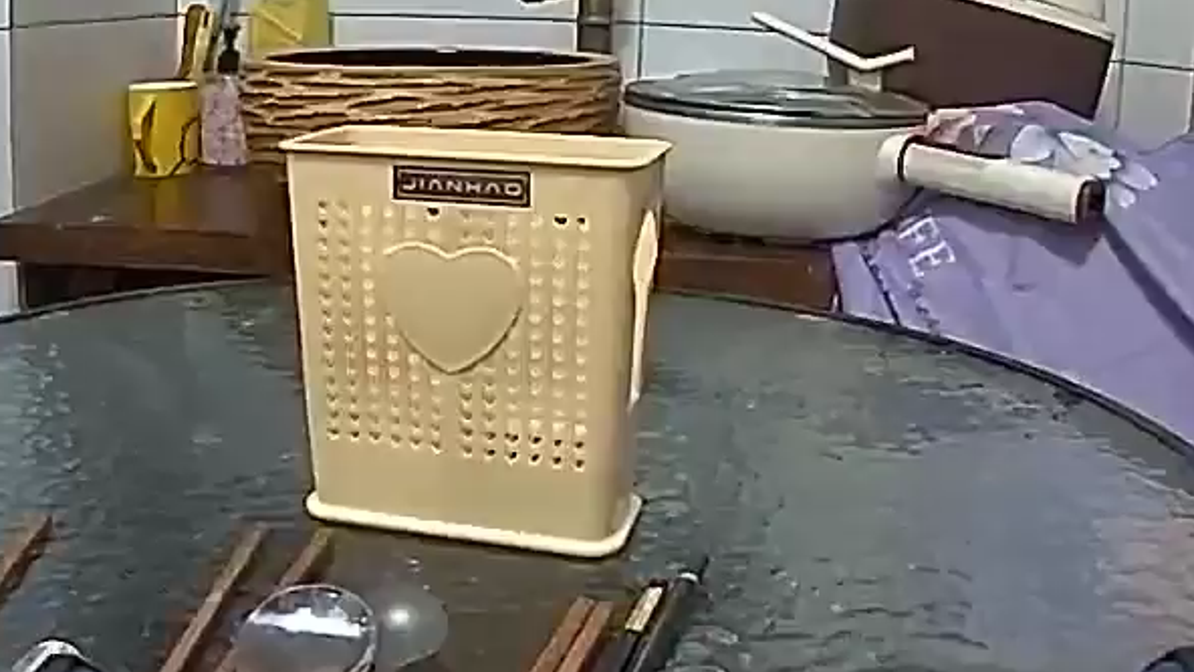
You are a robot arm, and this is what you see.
the cream perforated utensil holder real width - 139mm
dist the metal spoon at 410,612 to the cream perforated utensil holder at 466,275 - 130mm
